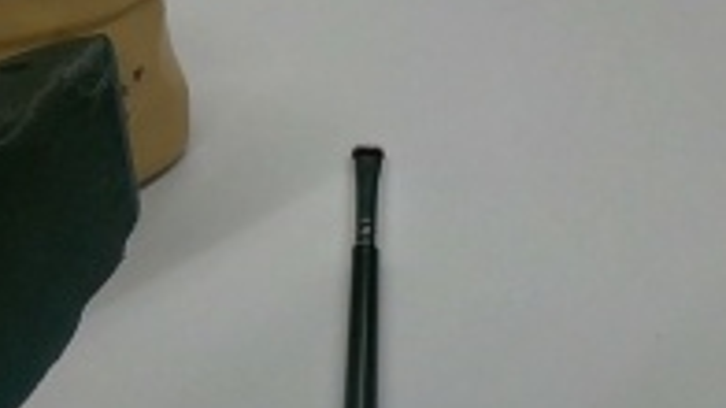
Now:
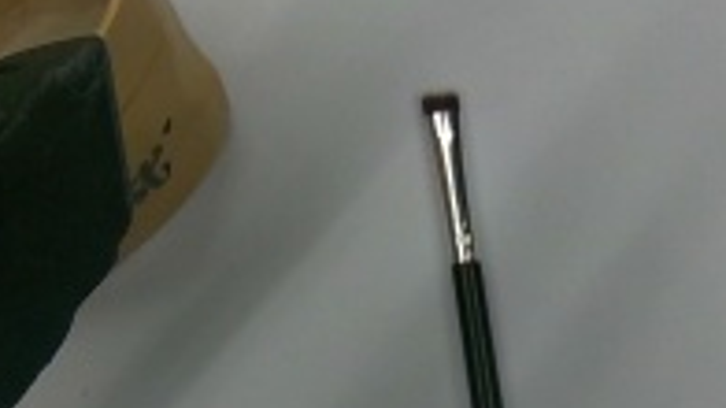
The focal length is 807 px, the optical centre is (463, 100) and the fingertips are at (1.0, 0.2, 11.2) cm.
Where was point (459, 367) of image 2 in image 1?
[342, 339]
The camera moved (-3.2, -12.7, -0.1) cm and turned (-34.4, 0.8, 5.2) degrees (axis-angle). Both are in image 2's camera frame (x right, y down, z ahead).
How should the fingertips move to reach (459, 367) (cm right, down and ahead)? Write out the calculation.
Same point in image 1: (342, 339)
Lens distortion: small
With the camera's turn undone = (342, 339) rotated by (34.4, -0.8, -5.2) degrees = (329, -149)
Parallax in y = -149 - 367 = -516 px
Pixels from centre = -149 - 100 = -249 px
Depth = (focal length × move down - pixels from centre × move ahead) / parallax = (807 × (-12.7) - (-249) × (-0.1)) / (-516) = (-10248.9 - 24.9) / (-516) = -10273.8 / (-516) = 19.9 cm
Right of the camera = (x - centre x) × depth / focal length = (459 - 463) × 19.9 / 807 = -0.1 cm
Down from the camera = (y - centre y) × depth / focal length = (367 - 100) × 19.9 / 807 = 6.6 cm
From the fingertips = (right, down, depth) - fingertips = (-0.1, 6.6, 19.9) - (1.0, 0.2, 11.2) = (-1.1, 6.4, 8.7) cm
Between the fingers? no
